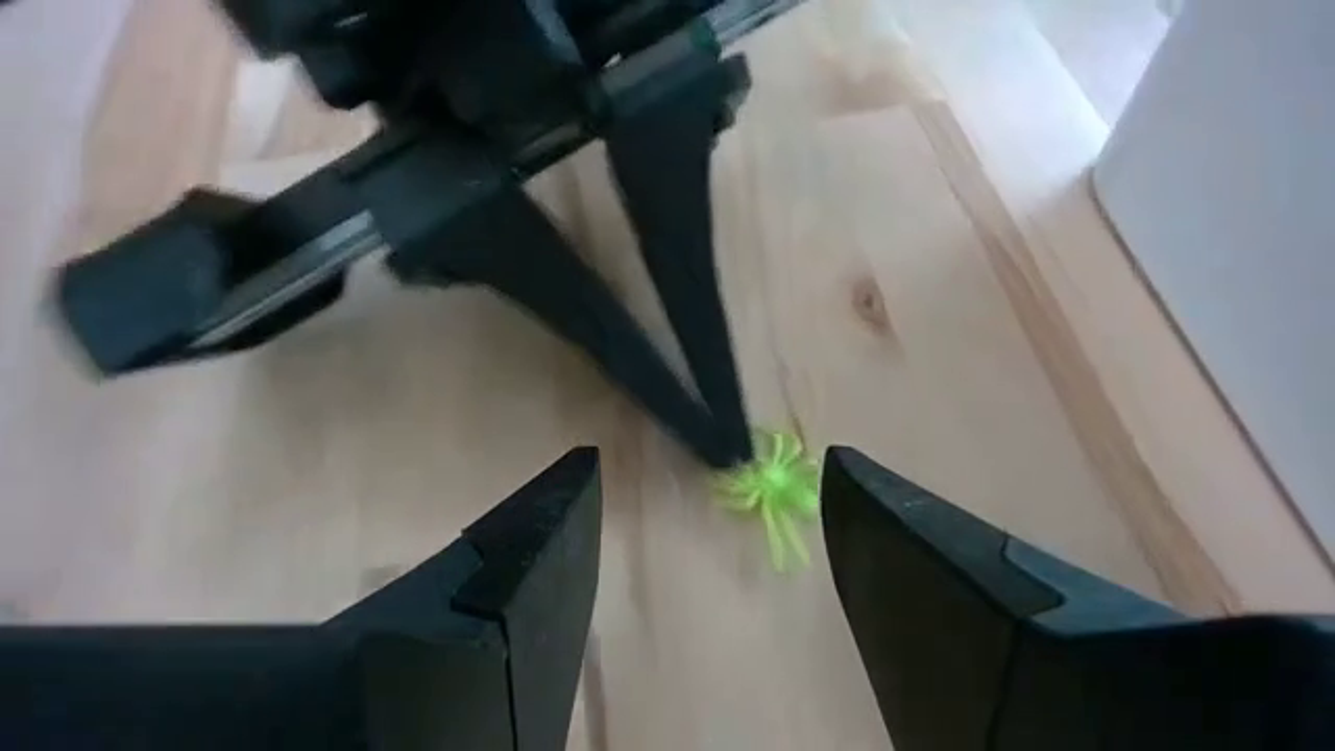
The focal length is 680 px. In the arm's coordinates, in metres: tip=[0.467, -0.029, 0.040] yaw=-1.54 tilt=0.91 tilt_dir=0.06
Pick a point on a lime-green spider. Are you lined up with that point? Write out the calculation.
Lime-green spider: pixel (772, 487)
Going straight down, the gripper lands at: (722, 560)
Error right in the image ≈ 0.012 m
Error up in the image ≈ 0.016 m
Image right, in the arm's axes = (cos(yaw), sin(yaw)) = (cos(-1.54), sin(-1.54)) = (0.031, -1.000)
Image up, in the arm's axes = (-sin(yaw), cos(yaw)) = (1.000, 0.031)
Move = error right × image right + error up × image up = 0.012 × (0.031, -1.000) + 0.016 × (1.000, 0.031) = (0.016, -0.012) m
Goal = tip + move = (0.467, -0.029) + (0.016, -0.012) = (0.483, -0.041) m
Distance to move = √(0.016² + (-0.012)²) = 0.02000 m
Lined up (within 0.02 m)? 0.02000 ≥ 0.02, so no
